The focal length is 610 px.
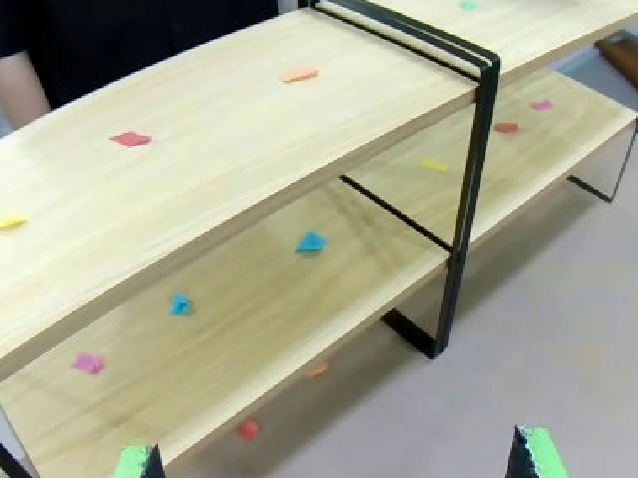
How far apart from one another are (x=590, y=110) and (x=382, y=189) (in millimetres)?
336

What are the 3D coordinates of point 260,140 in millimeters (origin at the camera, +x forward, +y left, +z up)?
(382, 37, 62)

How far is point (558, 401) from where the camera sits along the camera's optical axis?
615 millimetres

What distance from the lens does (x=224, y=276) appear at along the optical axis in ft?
1.78

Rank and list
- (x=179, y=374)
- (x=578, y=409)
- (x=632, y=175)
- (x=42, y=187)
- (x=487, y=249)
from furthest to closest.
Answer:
(x=632, y=175), (x=487, y=249), (x=578, y=409), (x=179, y=374), (x=42, y=187)

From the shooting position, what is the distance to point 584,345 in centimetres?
66.5

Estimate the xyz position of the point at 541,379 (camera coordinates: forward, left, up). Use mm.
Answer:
(636, -248, -154)

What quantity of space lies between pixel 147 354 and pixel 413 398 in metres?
0.29

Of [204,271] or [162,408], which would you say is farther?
[204,271]

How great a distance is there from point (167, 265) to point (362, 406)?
0.37 metres

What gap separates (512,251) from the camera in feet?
2.55

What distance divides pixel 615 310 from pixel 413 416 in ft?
1.01

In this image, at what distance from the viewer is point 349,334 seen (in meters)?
0.50

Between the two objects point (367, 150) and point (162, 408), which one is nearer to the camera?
point (367, 150)

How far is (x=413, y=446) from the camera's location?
1.920 feet

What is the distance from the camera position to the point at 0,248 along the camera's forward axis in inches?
12.54

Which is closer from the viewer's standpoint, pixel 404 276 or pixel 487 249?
pixel 404 276

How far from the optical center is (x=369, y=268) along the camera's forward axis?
0.55 metres

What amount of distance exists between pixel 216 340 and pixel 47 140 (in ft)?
0.69

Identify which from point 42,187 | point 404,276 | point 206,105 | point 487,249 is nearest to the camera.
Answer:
point 42,187

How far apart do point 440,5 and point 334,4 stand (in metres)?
0.10

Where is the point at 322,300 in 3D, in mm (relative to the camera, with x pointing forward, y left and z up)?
(520, -3, -52)

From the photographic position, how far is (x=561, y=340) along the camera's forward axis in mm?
672
